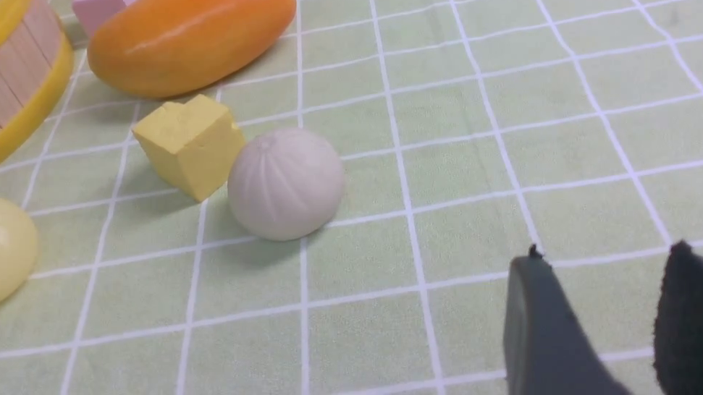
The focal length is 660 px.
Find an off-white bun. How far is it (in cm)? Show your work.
Position in the image: (288, 169)
Opposite edges: (227, 184), (344, 184)
Span in the image = 344 - 227 = 117 px
Actual span: about 5.0 cm
Distance = focal length * actual span / span in the image = 660 * 5.0 / 117 = 28.2 cm
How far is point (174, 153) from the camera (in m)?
0.30
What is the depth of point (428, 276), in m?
0.27
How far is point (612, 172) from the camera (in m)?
0.28
